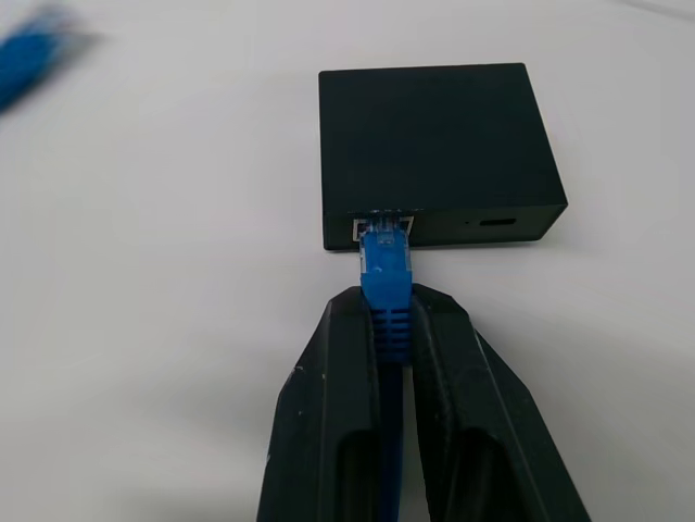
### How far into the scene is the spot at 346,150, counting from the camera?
Approximately 3.8 inches.

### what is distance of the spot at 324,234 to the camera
4.1 inches or so.

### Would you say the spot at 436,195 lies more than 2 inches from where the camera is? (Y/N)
Y.

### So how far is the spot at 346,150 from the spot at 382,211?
roughly 0.7 inches

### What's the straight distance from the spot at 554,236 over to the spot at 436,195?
approx 1.6 inches

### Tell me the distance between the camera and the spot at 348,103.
I'd say 4.0 inches.

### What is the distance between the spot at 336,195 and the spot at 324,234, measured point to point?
Roughly 0.5 inches.

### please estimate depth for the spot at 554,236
Somewhere near 4.5 inches.

